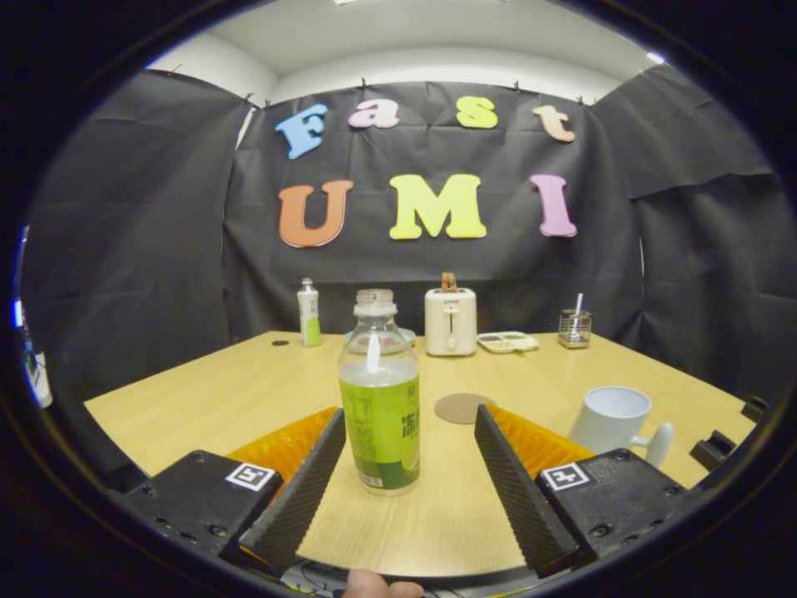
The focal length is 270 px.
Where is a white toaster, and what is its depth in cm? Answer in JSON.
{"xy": [449, 304], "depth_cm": 61.2}
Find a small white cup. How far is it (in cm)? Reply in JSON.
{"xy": [593, 433], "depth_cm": 16.5}
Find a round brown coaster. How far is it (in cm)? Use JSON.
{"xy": [456, 408], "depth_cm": 35.1}
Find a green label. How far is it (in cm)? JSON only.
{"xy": [378, 405], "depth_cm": 15.9}
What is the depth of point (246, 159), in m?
0.892
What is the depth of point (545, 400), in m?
0.343
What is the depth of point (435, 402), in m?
0.374
